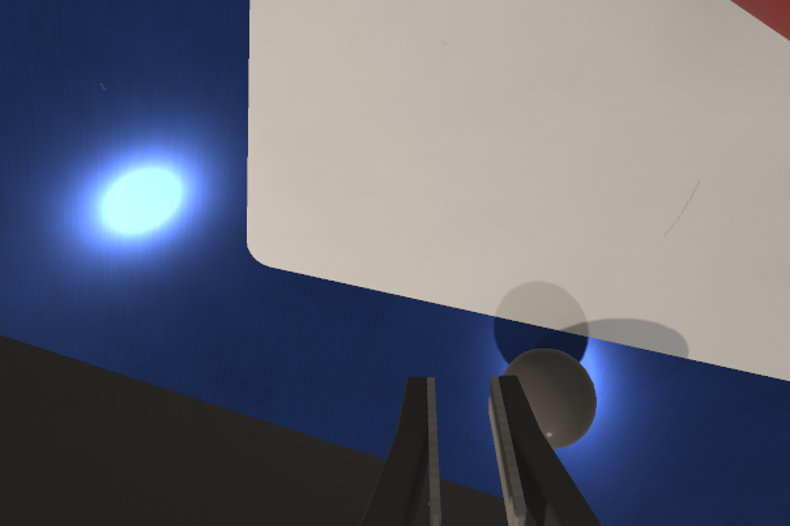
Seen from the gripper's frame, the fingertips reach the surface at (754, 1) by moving 5.6cm to the right, 9.1cm up and 0.6cm forward.
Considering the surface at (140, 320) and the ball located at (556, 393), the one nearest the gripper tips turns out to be the ball located at (556, 393).
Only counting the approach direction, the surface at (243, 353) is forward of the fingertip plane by 12.0cm.
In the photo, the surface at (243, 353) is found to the left of the gripper.
